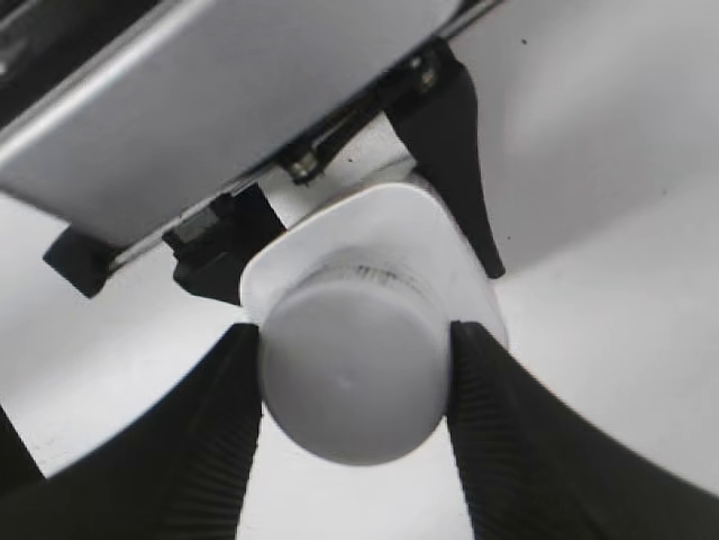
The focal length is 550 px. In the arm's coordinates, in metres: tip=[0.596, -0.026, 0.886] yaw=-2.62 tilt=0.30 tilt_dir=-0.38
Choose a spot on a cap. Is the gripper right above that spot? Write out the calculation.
Cap: pixel (352, 378)
Where the gripper would land: (356, 365)
Error right in the picture ~ 0.003 m
Error up in the picture ~ 0.007 m (measured parallel to the ground, though from here the point appears below the landing spot)
Picture right, in the arm's axes = (cos(yaw), sin(yaw)) = (cos(-2.62), sin(-2.62)) = (-0.867, -0.498)
Picture up, in the arm's axes = (-sin(yaw), cos(yaw)) = (0.498, -0.867)
Move = error right * picture right + error up * picture up = 0.003 * (-0.867, -0.498) + 0.007 * (0.498, -0.867) = (0.001, -0.008) m
New position = tip + move = (0.596, -0.026) + (0.001, -0.008) = (0.597, -0.034) m
Length of the move = sqrt(0.001**2 + (-0.008)**2) = 0.008 m
Lined up (within 0.02 m)? 0.008 < 0.02, so yes
